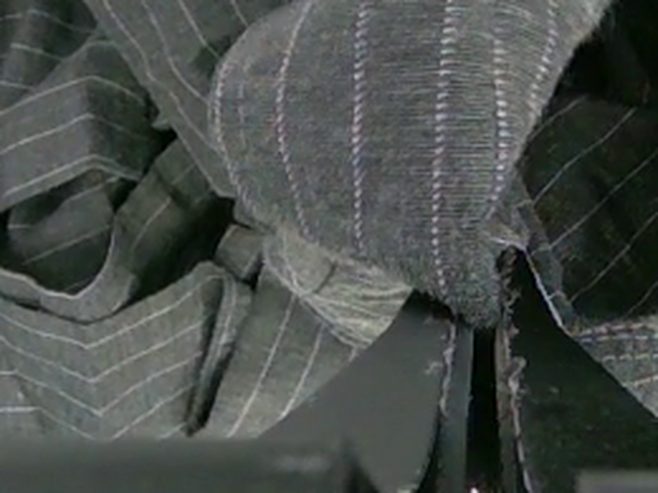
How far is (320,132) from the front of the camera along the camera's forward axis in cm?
12.1

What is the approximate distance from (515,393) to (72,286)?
0.935ft

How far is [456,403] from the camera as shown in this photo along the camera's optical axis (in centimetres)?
9.3

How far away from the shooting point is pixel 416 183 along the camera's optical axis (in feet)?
0.364

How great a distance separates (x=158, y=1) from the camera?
0.280 meters

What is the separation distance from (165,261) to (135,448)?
0.333 m

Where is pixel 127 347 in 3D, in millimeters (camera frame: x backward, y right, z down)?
(-361, -68, 34)

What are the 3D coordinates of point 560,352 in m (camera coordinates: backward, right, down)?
(-0.101, 0.024, 0.011)

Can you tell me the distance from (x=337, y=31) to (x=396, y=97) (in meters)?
0.014

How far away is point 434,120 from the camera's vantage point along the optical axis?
0.110 meters

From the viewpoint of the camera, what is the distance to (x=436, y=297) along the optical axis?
11.7 cm

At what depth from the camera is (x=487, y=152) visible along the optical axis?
108mm

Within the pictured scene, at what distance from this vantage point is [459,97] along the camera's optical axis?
109 millimetres

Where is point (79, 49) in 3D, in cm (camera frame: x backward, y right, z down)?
(-33.2, -8.0, -6.5)

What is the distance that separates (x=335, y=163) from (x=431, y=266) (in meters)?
0.018

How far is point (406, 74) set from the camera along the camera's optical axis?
11.3cm
